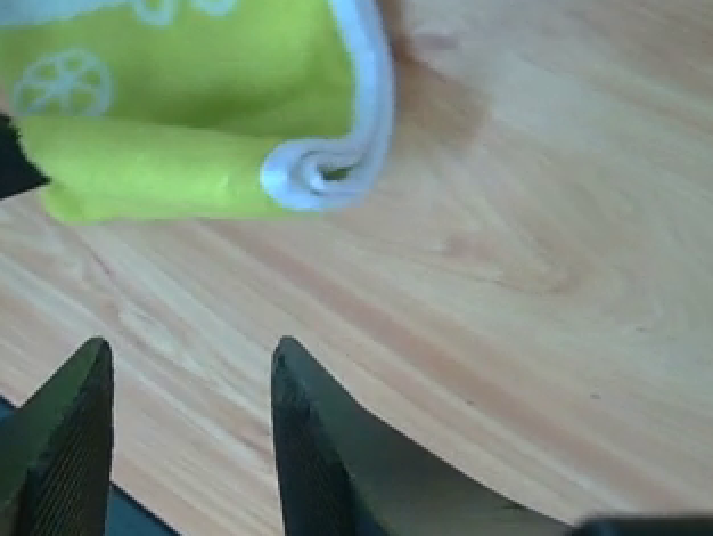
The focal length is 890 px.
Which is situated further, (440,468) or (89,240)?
(89,240)

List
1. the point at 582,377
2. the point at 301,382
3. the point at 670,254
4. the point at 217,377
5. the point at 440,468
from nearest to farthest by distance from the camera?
the point at 440,468 → the point at 301,382 → the point at 670,254 → the point at 582,377 → the point at 217,377

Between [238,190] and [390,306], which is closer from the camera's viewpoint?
[238,190]

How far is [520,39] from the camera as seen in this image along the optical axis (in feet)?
0.708

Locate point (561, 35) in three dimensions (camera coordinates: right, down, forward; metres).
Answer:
(0.046, -0.054, 0.212)

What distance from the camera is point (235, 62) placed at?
0.760 ft

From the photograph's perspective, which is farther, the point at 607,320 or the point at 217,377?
the point at 217,377

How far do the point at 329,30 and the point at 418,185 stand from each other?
0.157 feet

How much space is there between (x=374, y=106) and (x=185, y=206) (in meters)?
0.051

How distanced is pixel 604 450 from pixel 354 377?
0.232ft

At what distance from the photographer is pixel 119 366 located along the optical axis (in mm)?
311

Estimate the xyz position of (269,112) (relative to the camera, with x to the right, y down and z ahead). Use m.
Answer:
(-0.023, -0.041, 0.231)

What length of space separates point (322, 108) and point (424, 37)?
0.031 m

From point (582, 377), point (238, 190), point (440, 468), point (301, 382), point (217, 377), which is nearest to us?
point (440, 468)

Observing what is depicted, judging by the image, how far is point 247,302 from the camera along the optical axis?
0.910ft

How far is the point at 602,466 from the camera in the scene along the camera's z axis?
0.246 m

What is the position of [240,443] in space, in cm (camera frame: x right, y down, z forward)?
(-4.0, 5.9, 29.9)

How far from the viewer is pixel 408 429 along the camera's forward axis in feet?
0.879

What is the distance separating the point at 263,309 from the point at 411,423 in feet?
0.183

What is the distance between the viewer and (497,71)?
0.221m

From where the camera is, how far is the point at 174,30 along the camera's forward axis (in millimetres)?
235

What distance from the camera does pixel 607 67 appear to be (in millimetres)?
211

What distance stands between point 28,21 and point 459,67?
0.425ft
